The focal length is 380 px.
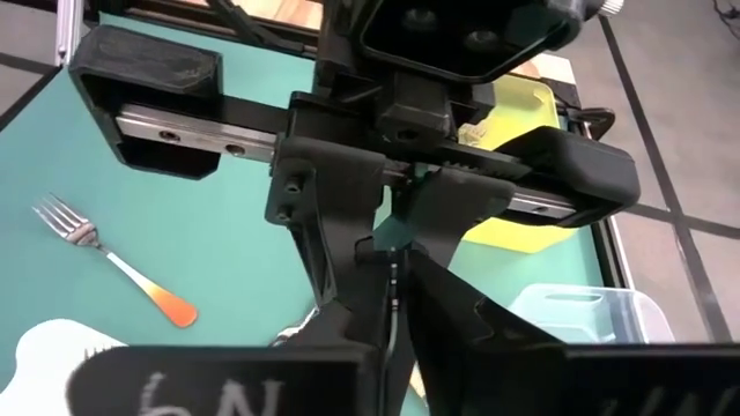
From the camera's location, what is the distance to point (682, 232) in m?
1.627

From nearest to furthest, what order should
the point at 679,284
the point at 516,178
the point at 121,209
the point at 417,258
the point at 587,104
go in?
1. the point at 417,258
2. the point at 516,178
3. the point at 121,209
4. the point at 679,284
5. the point at 587,104

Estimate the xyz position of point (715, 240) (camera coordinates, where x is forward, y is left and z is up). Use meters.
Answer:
(1.627, -1.521, -0.163)

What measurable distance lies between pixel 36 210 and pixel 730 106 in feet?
10.530

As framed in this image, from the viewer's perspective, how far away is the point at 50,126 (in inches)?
17.54

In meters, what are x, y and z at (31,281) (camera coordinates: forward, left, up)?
(0.346, 0.313, -0.072)

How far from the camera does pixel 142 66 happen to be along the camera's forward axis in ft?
0.314

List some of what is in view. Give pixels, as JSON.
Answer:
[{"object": "fork", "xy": [393, 303]}]

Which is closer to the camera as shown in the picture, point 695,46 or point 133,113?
point 133,113

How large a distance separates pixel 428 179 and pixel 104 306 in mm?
363

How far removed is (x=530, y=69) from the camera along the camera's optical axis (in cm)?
65.4

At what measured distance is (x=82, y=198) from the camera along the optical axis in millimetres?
401

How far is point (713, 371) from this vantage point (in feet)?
0.115

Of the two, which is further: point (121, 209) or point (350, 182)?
point (121, 209)

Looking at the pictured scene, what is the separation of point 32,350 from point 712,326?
75.83 inches

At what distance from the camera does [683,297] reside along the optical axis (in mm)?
1439

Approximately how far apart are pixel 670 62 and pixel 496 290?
2.945 m

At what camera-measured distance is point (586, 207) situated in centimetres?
14.7
